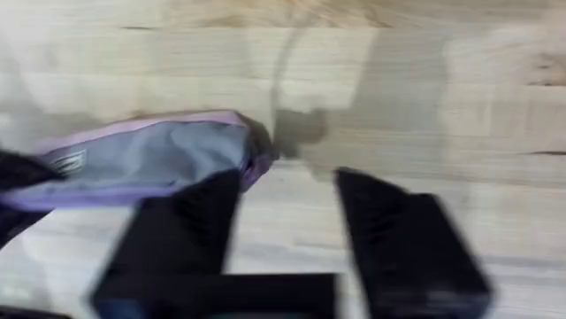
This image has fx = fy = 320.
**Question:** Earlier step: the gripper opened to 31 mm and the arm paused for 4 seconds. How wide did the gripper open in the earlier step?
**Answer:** The gripper opened to 31 mm.

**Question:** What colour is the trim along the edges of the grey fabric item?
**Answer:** The trim is purple.

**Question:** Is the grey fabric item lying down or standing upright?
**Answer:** It is lying down on the surface.

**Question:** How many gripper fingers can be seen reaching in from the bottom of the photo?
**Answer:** Two gripper fingers can be seen.

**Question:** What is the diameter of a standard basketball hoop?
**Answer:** A standard basketball hoop is about 46 cm (18 inches) across.

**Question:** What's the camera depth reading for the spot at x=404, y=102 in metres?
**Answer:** 0.295

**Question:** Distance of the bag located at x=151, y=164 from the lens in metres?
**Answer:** 0.265

